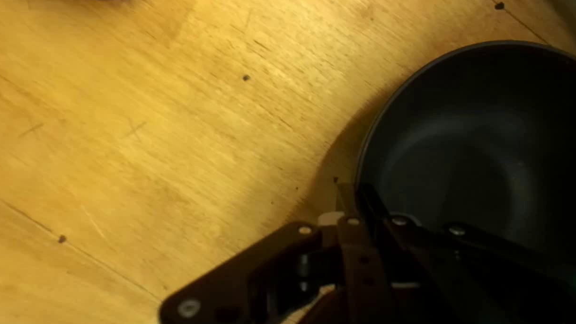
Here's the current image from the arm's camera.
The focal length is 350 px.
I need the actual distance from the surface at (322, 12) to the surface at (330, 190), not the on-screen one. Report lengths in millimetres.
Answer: Best guess: 122 mm.
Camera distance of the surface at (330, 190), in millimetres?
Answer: It's roughly 247 mm from the lens.
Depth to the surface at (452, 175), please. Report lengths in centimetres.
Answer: It's about 22.0 cm away.
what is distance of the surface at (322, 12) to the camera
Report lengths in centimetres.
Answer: The camera is 23.4 cm from the surface at (322, 12).
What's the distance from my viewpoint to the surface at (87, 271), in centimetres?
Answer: The surface at (87, 271) sits about 24.9 cm away.
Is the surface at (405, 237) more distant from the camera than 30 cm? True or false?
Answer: False.
